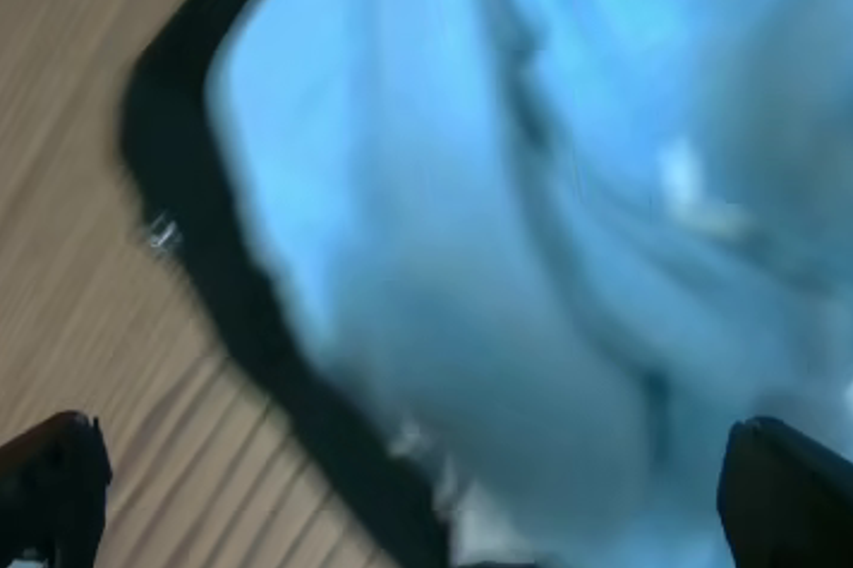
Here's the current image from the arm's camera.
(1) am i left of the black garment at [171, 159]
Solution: No.
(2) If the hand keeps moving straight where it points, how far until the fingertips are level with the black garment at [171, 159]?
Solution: Around 11.9 cm to go.
